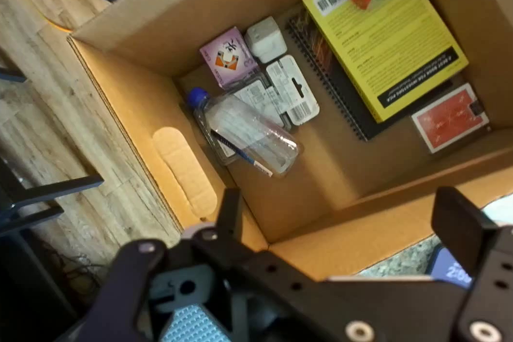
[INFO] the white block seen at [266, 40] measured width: 5.0 centimeters
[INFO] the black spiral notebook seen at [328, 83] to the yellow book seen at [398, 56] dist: 10.4 centimeters
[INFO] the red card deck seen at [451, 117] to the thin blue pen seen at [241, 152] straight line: 31.5 centimeters
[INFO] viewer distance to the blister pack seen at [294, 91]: 53.1 centimeters
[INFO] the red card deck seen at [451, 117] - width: 6.7 centimeters
